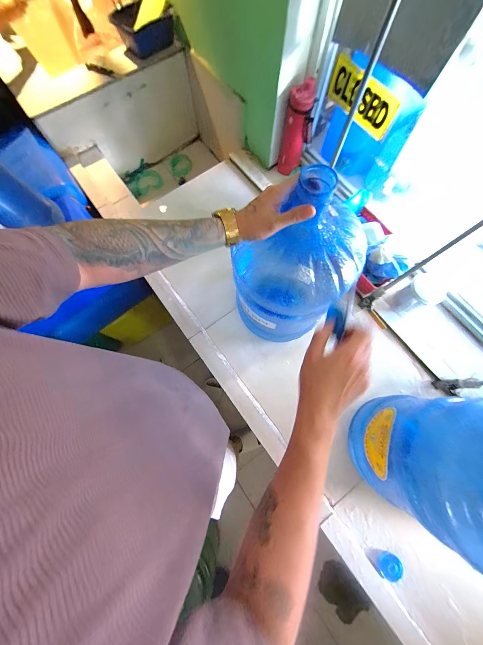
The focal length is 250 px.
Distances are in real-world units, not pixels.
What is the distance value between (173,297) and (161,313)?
16.96 inches

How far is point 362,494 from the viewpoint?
64.8 centimetres

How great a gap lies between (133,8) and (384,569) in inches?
69.74

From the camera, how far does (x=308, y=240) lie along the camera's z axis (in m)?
0.400

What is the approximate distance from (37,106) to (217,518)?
1.392 m

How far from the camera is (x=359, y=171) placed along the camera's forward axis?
906 mm

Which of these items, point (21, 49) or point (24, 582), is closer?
point (24, 582)

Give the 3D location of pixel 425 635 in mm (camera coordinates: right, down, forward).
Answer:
(423, 718, 565)

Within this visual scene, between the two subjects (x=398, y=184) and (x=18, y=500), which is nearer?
(x=18, y=500)

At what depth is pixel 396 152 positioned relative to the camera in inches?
26.96

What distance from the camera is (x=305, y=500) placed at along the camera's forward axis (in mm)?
278

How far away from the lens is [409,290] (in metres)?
0.746

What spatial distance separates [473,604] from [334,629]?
3.646 feet

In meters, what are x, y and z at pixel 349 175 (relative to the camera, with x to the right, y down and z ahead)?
(0.409, -0.556, 0.931)

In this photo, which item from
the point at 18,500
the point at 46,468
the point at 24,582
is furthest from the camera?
the point at 46,468

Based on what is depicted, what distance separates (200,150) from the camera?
44.80 inches

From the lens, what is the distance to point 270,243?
0.413 metres

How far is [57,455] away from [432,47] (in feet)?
3.034

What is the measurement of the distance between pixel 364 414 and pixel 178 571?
0.585 metres

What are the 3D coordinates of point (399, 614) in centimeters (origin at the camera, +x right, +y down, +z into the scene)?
(36.7, 67.7, 57.1)

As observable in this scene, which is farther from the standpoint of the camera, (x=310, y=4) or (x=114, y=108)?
(x=114, y=108)

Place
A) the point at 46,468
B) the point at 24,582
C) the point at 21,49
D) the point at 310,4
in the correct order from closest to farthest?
the point at 24,582 < the point at 46,468 < the point at 310,4 < the point at 21,49

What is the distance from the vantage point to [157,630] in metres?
0.167
